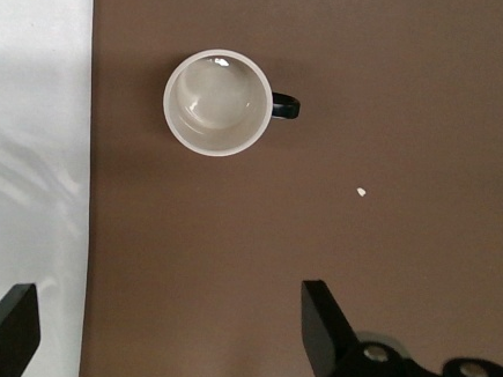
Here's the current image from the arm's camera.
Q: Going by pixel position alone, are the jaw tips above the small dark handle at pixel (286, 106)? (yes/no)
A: No.
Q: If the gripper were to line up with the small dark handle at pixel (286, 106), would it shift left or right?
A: Right.
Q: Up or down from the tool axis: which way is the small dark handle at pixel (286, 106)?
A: Up.
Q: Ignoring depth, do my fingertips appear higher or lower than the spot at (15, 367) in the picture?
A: Higher.
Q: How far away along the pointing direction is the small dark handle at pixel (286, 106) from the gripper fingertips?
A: 24.9 cm.
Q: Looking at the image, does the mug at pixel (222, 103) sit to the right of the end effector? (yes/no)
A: Yes.
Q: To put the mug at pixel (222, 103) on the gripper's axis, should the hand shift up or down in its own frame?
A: Up.
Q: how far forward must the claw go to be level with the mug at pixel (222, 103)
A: 31.5 cm.
